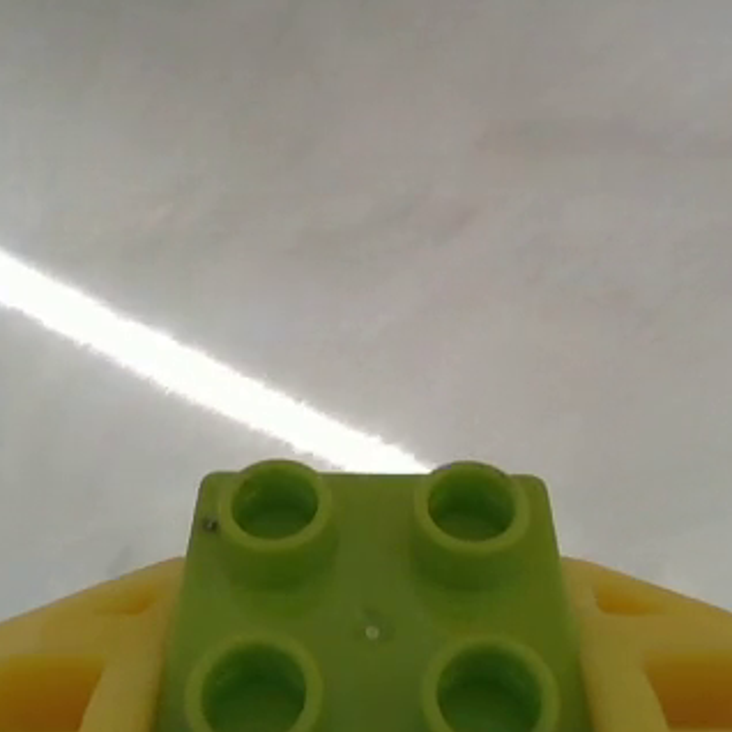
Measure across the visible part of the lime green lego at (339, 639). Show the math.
Real size ≈ 3.1 cm
Edges: (171, 639), (576, 639)
Size in pixels = 576 − 171 = 405 px
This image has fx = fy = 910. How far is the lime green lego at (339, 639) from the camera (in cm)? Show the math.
Distance from the camera = focal length × real size ÷ size in pixels = 910 × 3.1 ÷ 405 = 7.0 cm
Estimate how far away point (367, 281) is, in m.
0.178
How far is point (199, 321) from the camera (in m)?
0.173
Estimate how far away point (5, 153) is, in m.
0.154
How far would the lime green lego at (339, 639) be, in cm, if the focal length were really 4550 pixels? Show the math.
Distance from the camera = focal length × real size ÷ size in pixels = 4550 × 3.1 ÷ 405 = 34.8 cm
